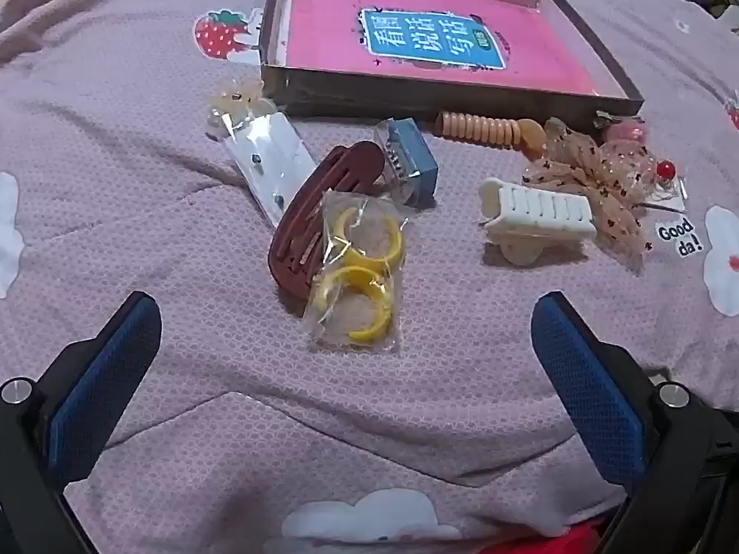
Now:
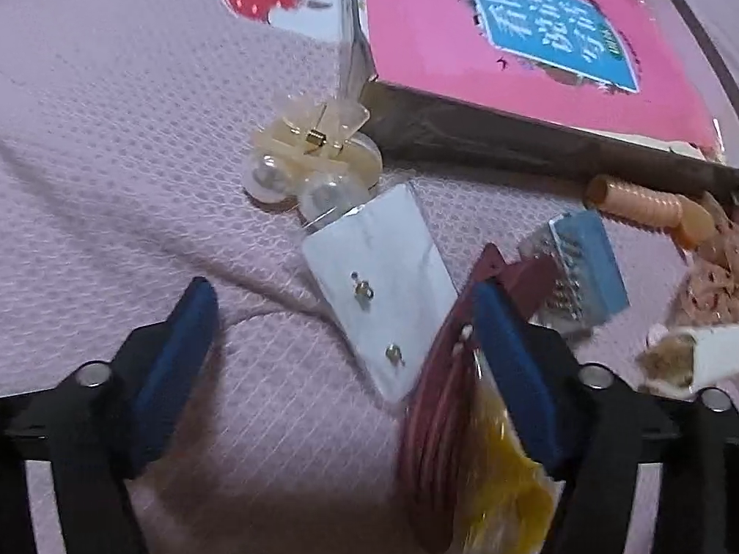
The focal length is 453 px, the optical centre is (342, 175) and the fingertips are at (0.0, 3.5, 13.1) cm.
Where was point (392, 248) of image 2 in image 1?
[275, 143]
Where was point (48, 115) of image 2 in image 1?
[101, 106]
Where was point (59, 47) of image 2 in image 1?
[102, 79]
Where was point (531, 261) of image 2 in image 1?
[358, 144]
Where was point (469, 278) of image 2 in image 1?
[324, 160]
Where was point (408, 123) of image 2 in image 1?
[289, 88]
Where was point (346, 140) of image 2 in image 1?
[254, 97]
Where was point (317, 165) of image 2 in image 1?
[237, 109]
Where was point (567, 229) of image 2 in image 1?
[386, 129]
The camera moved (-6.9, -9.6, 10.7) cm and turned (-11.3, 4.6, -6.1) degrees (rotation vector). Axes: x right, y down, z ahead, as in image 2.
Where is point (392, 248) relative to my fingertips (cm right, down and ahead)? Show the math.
Same point in image 1: (275, 143)
Lens distortion: small
Corrected for the turn = (275, 143) rotated by (11.3, -4.6, 6.1) degrees = (243, 40)
Parallax in y = 40 - 248 = -208 px
Pixels from centre = 40 - 175 = -135 px
Depth = (focal length * move down - pixels from centre * move ahead) / parallax = (453 * (-9.6) - (-135) * 10.7) / (-208) = (-4348.8 - (-1444.5)) / (-208) = -2904.3 / (-208) = 14.0 cm
Right of the camera = (x - centre x) * depth / focal length = (392 - 342) * 14.0 / 453 = 1.5 cm
Down from the camera = (y - centre y) * depth / focal length = (248 - 175) * 14.0 / 453 = 2.3 cm
From the fingertips = (right, down, depth) - fingertips = (1.5, 2.3, 14.0) - (0.0, 3.5, 13.1) = (1.5, -1.2, 0.9) cm
Between the fingers? maybe
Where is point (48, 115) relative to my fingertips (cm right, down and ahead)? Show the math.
Same point in image 1: (101, 106)
Lens distortion: too large to triangulate
Depth by eye ~ 14.4 cm
Right of the camera ~ -11.1 cm
Down from the camera ~ -2.3 cm
From the fingertips = (right, down, depth) - fingertips = (-11.1, -2.3, 14.4) - (0.0, 3.5, 13.1) = (-11.1, -5.8, 1.3) cm
Between the fingers? no
